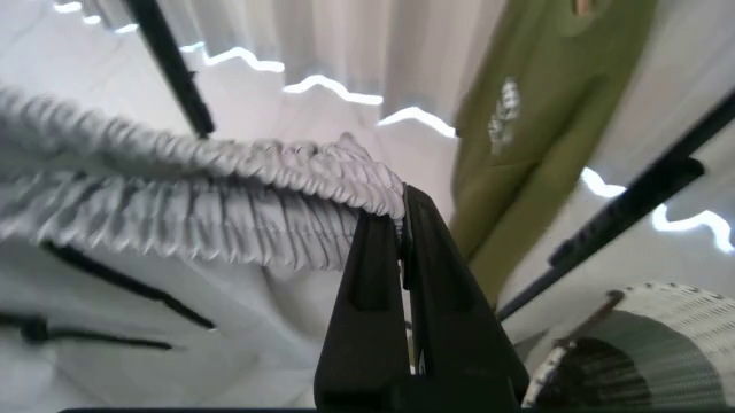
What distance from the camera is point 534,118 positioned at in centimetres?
35.1

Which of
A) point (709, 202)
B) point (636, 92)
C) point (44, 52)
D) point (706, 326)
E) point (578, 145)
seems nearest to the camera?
point (578, 145)

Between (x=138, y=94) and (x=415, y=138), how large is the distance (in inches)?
43.55

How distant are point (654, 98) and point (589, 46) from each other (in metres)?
0.991

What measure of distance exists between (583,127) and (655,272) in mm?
1168

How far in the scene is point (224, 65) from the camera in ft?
5.109

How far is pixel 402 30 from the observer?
1.150 m

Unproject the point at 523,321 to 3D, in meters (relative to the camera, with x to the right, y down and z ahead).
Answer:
(0.457, 0.333, 1.073)

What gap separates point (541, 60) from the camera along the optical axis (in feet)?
1.098

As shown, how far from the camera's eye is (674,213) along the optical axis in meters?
1.245

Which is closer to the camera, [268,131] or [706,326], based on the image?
[706,326]

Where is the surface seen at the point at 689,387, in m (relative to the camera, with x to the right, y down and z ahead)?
(0.651, 0.362, 0.737)

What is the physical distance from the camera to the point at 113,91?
57.60 inches

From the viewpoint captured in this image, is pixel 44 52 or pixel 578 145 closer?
pixel 578 145

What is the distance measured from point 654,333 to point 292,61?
54.01 inches

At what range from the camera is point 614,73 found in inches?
10.45

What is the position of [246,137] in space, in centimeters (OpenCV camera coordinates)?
(-43.9, -25.8, 136.0)

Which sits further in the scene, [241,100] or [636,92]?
[241,100]

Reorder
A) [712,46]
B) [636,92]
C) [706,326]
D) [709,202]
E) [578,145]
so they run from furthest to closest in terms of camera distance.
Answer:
[709,202] → [636,92] → [712,46] → [706,326] → [578,145]

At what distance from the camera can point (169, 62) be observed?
0.617 m

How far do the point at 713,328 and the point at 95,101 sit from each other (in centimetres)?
196.4

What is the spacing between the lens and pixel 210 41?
4.994 feet

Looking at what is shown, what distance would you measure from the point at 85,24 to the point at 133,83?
49.8cm
